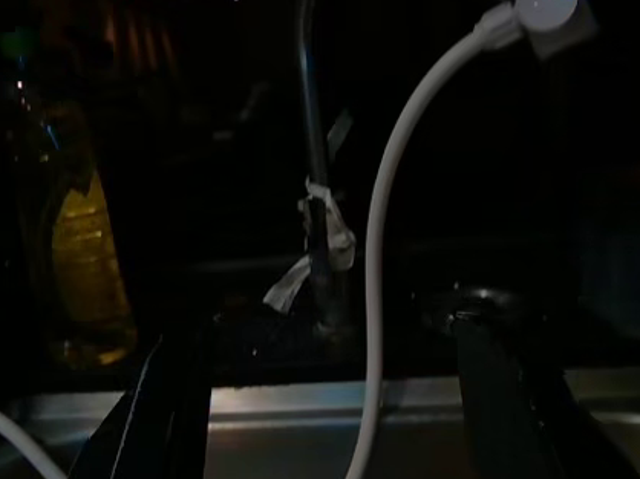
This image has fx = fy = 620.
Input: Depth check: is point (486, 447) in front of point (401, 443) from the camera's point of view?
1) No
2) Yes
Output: 2
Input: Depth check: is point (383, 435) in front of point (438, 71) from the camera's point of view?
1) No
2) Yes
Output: 1
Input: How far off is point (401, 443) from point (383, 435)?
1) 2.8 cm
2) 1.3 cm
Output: 2
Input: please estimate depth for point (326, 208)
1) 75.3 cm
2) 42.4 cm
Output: 2
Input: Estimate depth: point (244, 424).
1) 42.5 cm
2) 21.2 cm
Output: 1
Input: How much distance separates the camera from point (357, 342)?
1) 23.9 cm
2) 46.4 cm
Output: 2
